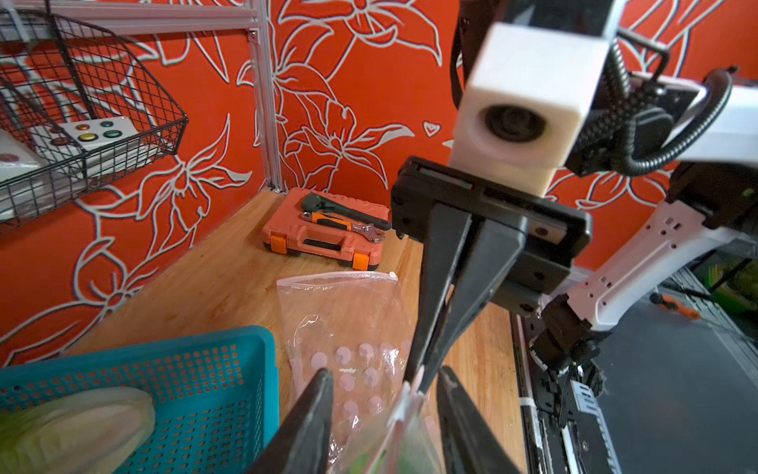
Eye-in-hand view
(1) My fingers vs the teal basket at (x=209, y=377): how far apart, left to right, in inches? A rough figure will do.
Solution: left: 9 inches
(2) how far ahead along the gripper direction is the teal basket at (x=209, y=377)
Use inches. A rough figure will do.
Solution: 7 inches
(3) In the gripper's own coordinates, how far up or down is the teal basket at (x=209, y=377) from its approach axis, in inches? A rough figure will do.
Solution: down: 10 inches
